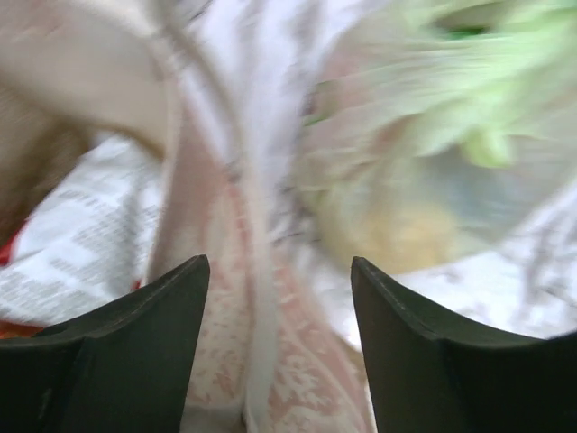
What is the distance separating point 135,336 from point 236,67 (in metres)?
0.320

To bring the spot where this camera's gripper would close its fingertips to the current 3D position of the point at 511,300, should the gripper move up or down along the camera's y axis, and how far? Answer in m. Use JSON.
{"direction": "down", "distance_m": 0.061}

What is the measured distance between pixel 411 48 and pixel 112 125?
0.200 meters

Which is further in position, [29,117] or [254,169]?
[254,169]

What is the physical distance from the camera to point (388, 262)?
28.1 centimetres

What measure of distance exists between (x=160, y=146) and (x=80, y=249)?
86 mm

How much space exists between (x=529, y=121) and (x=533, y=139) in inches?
0.52

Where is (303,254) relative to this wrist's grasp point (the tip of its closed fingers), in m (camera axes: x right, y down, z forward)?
(0.019, 0.015, 0.202)

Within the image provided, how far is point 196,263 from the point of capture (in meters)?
0.136

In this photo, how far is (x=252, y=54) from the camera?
0.347m

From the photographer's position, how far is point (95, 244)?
7.83 inches

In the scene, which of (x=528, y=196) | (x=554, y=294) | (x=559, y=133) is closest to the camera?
(x=559, y=133)

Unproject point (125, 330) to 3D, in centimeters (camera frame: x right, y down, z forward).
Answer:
(-3.7, 2.4, 7.8)

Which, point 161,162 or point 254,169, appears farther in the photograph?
point 254,169

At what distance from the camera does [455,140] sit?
0.700 ft

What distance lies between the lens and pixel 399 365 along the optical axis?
8.2 cm

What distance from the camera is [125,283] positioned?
0.681ft

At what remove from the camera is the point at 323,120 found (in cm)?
27.0

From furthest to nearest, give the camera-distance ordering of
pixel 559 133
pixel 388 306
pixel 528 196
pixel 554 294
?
pixel 554 294 → pixel 528 196 → pixel 559 133 → pixel 388 306

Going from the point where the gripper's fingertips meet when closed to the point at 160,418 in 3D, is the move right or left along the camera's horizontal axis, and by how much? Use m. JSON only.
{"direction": "left", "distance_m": 0.030}

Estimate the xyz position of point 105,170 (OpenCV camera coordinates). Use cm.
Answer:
(-11.9, -3.3, 22.5)

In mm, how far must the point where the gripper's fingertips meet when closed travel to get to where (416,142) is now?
132

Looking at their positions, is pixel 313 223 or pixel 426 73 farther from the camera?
pixel 313 223

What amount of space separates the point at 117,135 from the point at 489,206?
27.5cm

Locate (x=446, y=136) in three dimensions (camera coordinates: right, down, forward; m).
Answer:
(0.095, -0.051, 0.213)

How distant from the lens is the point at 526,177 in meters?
0.251

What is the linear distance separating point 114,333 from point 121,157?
0.617ft
